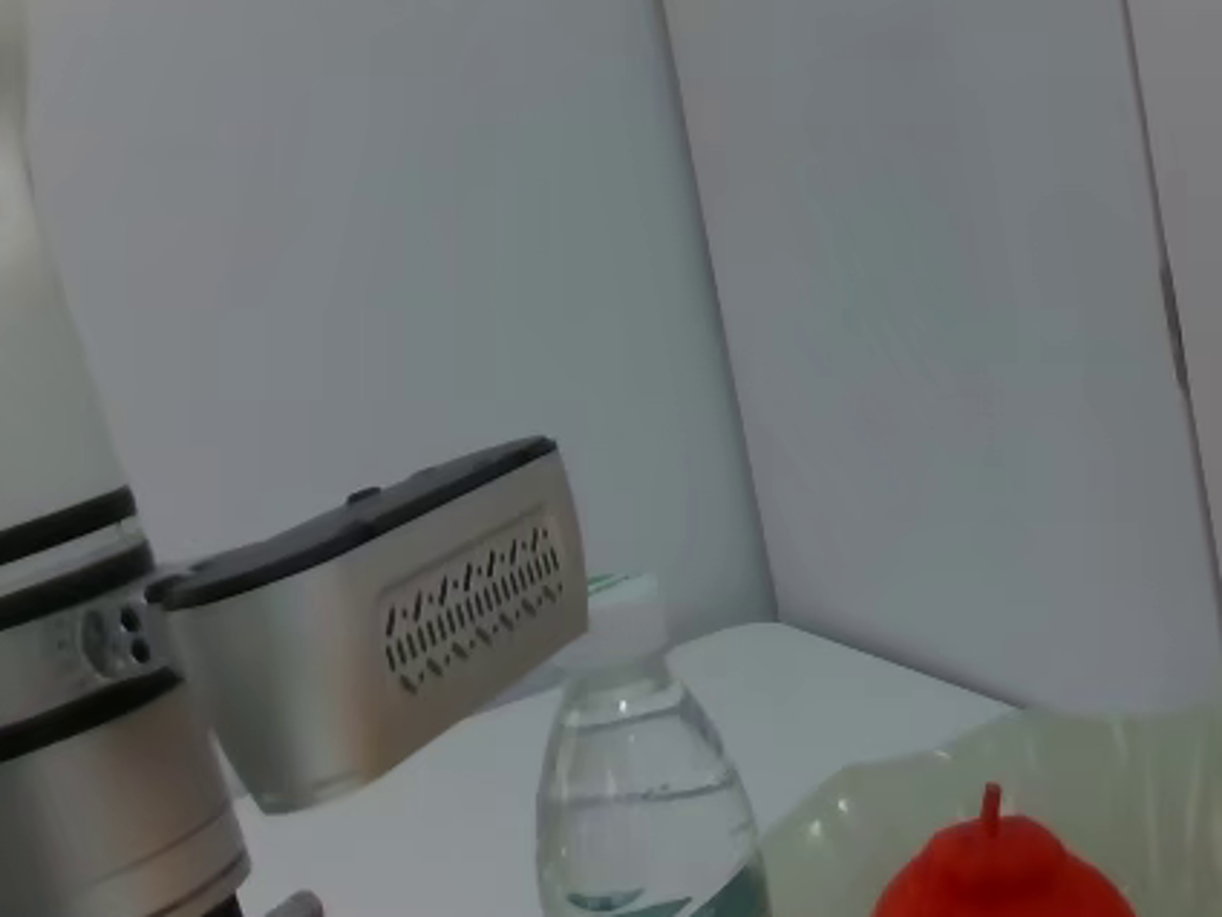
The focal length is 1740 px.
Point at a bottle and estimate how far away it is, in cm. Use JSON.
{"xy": [647, 840], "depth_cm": 45.1}
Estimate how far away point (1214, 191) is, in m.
0.63
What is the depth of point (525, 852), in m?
0.75
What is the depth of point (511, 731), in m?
0.90
